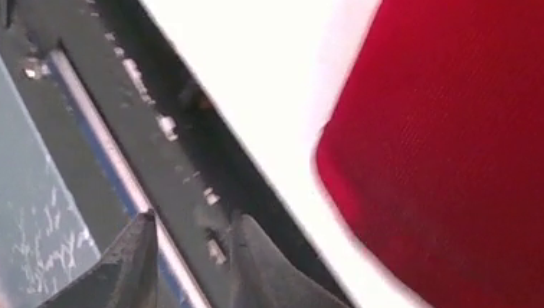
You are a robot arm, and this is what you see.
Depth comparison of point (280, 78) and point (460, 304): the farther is point (280, 78).
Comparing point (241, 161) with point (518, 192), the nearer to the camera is point (518, 192).
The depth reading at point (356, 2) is 13 centimetres.
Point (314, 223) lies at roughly 17 centimetres from the camera.
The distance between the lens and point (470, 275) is 13 centimetres.
